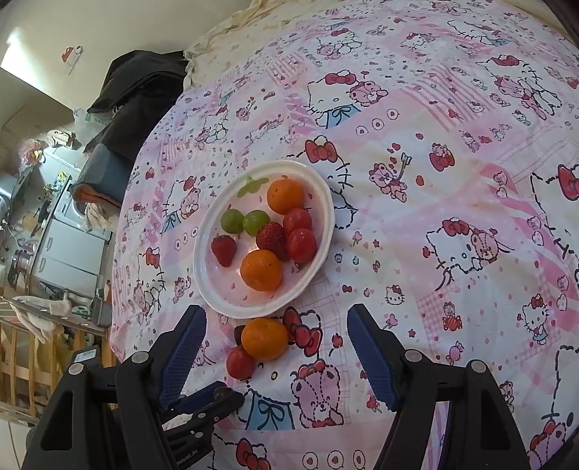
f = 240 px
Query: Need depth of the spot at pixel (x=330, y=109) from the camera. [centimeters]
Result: 30.2cm
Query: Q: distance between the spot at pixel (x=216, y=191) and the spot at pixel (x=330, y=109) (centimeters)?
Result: 20.7cm
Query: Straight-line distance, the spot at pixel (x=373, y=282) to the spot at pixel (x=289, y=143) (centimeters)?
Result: 21.4cm
